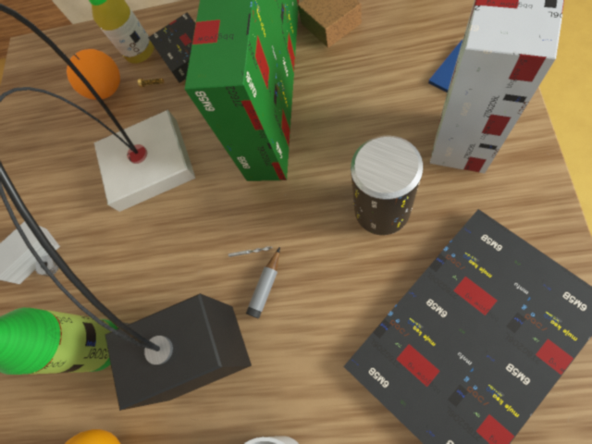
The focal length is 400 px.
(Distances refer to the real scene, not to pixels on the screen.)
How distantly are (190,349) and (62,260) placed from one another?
15.0 cm

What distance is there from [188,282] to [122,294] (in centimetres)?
8.8

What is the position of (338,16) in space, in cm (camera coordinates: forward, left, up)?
(54.8, -5.8, 28.3)

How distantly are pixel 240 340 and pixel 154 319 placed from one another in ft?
0.354

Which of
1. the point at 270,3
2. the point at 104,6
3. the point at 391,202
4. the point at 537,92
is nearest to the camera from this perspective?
the point at 391,202

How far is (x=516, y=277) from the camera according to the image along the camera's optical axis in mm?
418

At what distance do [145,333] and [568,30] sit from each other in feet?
6.198

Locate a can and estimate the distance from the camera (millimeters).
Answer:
[385, 183], 364 millimeters

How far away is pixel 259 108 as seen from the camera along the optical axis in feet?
1.272

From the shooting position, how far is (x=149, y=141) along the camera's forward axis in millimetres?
540

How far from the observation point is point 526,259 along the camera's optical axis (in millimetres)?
422

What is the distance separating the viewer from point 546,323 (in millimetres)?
400

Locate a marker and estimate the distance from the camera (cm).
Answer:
(264, 287), 46.1 cm

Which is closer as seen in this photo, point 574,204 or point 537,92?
point 574,204

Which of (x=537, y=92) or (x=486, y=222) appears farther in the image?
(x=537, y=92)

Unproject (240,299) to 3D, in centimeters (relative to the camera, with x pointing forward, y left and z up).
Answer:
(47.8, 6.6, -9.3)

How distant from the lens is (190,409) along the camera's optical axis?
447 mm

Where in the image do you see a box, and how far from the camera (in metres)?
(176,44), 0.593 metres

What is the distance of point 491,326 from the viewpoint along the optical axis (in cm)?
40.7

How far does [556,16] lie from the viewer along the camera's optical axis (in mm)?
307
